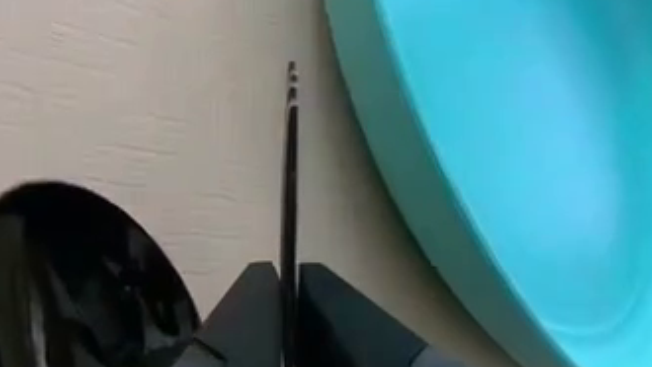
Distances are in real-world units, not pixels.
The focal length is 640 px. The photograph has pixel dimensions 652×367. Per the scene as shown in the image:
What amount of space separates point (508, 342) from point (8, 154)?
12.3 cm

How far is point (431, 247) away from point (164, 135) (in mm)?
68

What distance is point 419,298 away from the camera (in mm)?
175

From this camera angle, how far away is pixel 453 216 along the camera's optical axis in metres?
0.14

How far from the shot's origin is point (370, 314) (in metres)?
0.09

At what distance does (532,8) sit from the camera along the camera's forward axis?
10.51 inches

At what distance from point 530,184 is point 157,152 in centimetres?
14.2

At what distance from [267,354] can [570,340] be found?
0.17 metres

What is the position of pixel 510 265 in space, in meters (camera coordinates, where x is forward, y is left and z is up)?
(0.204, -0.056, -0.025)

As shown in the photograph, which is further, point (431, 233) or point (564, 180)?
point (564, 180)

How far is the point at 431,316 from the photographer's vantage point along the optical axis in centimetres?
17.7

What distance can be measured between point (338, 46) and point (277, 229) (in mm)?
47

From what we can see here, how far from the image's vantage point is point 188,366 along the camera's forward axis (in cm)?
6.8

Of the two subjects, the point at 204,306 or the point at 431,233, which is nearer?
the point at 204,306

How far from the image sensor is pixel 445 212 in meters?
0.15

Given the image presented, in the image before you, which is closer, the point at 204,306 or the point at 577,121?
the point at 204,306

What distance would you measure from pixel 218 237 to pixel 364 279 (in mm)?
44

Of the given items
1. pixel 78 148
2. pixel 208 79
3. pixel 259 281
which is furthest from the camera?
pixel 208 79

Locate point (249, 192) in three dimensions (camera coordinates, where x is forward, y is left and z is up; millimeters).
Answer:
(144, 18, -2)

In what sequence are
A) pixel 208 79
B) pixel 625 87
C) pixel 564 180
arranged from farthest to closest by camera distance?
pixel 625 87
pixel 564 180
pixel 208 79

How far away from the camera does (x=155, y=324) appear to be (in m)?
0.11

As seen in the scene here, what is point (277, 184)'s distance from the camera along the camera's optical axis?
151 mm

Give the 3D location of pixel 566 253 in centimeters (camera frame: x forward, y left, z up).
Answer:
(23.0, -8.1, -2.4)
